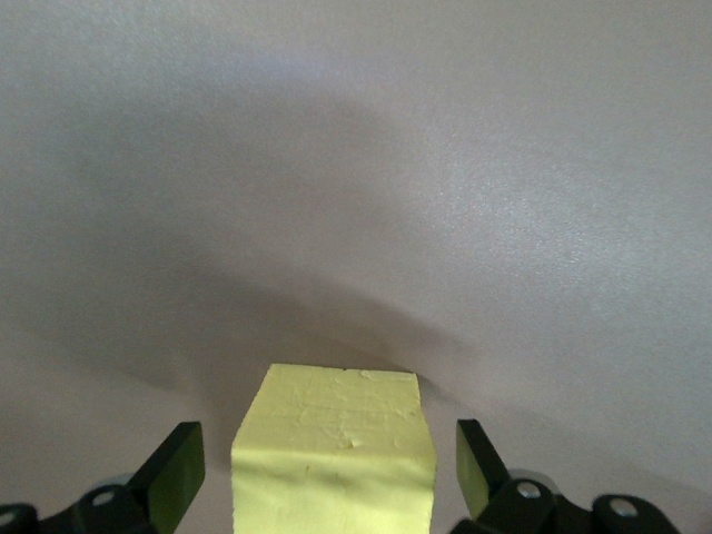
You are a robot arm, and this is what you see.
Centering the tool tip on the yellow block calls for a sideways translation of 0.4 centimetres to the right.
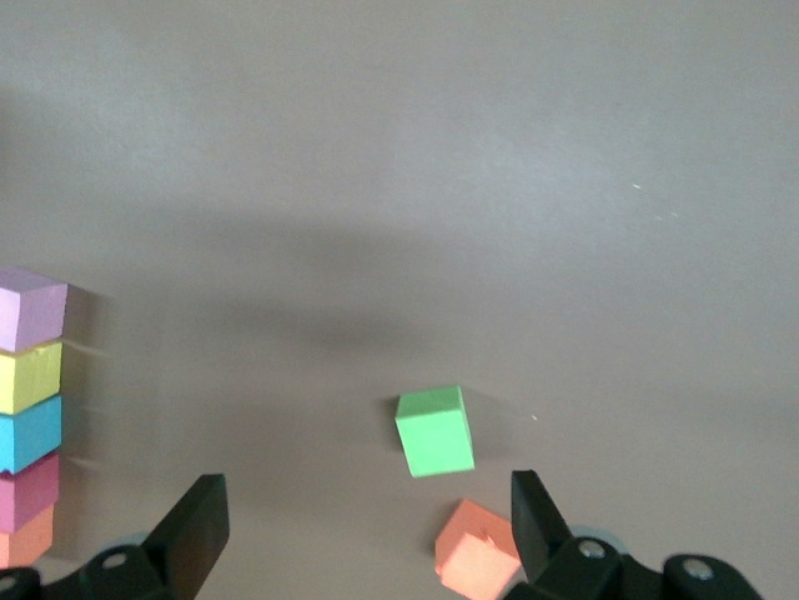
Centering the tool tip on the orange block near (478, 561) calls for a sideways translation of 8.6 centimetres to the right.
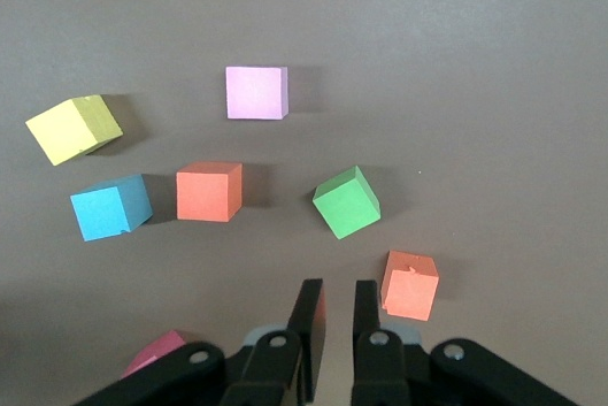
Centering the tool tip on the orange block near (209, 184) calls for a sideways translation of 17.5 centimetres to the left.
